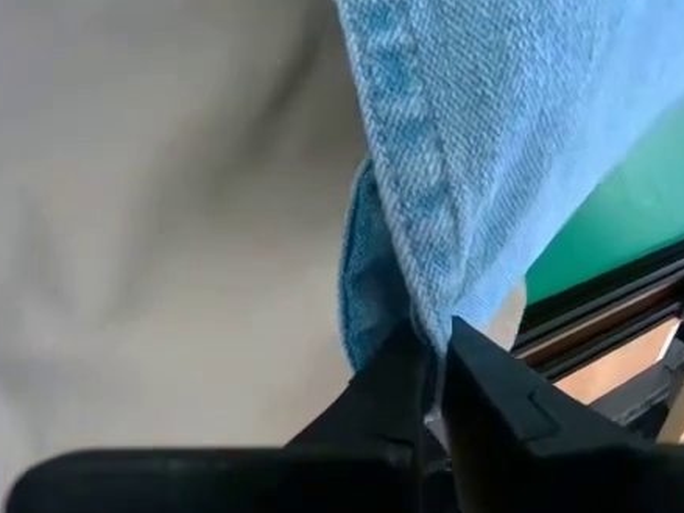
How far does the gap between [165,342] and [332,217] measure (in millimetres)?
81

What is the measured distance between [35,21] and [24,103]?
0.070 feet

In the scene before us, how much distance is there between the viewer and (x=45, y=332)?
0.17 metres

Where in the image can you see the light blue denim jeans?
[504, 125]

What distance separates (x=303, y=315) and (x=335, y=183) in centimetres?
6.3

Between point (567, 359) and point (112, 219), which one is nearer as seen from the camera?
point (112, 219)

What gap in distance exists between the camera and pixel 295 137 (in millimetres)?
183

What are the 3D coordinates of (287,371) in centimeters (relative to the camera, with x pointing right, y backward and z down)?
(-2.5, -24.0, 5.5)

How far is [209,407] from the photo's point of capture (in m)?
0.23

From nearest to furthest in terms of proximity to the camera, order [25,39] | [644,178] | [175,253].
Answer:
[25,39], [175,253], [644,178]

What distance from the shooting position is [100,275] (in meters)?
0.17

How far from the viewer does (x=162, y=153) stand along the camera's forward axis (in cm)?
16.3

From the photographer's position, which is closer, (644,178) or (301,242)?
(301,242)

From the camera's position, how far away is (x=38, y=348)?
174 mm

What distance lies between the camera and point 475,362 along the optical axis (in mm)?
80

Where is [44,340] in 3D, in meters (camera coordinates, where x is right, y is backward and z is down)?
(-0.099, -0.174, 0.028)

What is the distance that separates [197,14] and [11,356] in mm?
124

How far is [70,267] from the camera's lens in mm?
166
